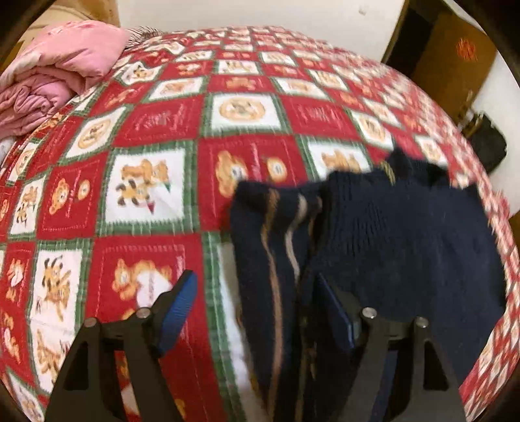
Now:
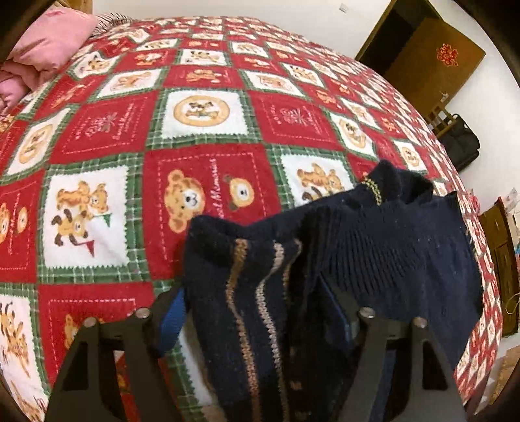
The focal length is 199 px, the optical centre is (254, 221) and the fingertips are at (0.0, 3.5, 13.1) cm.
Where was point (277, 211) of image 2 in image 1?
[305, 182]
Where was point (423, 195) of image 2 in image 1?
[439, 182]
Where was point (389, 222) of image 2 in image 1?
[401, 195]
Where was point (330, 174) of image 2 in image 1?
[349, 158]
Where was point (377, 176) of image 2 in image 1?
[390, 159]
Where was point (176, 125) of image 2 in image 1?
[222, 120]
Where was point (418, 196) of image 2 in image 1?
[435, 183]
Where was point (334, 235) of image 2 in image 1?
[349, 196]
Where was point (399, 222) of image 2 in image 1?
[411, 196]
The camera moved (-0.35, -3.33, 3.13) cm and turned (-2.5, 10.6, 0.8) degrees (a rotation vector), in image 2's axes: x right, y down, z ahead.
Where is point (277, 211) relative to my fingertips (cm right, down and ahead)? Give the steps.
Match in image 1: (305, 182)
Lens distortion: small
Corrected for the turn = (305, 182) rotated by (2.5, -10.6, -0.8) degrees = (267, 174)
Shift in y = 174 − 211 = -37 px
Pixels from centre = 174 − 221 = -47 px
Depth = (focal length × move down − pixels from centre × move ahead) ÷ shift = (199 × (-3.33) − (-47) × 3.13) ÷ (-37) = (-662.67 − (-147.11)) ÷ (-37) = -515.56 ÷ (-37) = 13.9 cm
Right of the camera = (x − centre x) × depth ÷ focal length = (277 − 254) × 13.9 ÷ 199 = 1.6 cm
Down from the camera = (y − centre y) × depth ÷ focal length = (211 − 221) × 13.9 ÷ 199 = -0.7 cm
From the fingertips = (right, down, depth) − fingertips = (1.6, -0.7, 13.9) − (0.0, 3.5, 13.1) = (1.6, -4.2, 0.8) cm
Between the fingers? no
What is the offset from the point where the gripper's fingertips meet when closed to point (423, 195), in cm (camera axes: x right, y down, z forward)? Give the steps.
Match in image 1: (439, 182)
Lens distortion: too large to triangulate
Depth by eye ≈ 19.4 cm
Right of the camera ≈ 22.8 cm
Down from the camera ≈ -3.5 cm
From the fingertips = (right, down, depth) − fingertips = (22.8, -3.5, 19.4) − (0.0, 3.5, 13.1) = (22.8, -7.0, 6.3) cm
Between the fingers? no
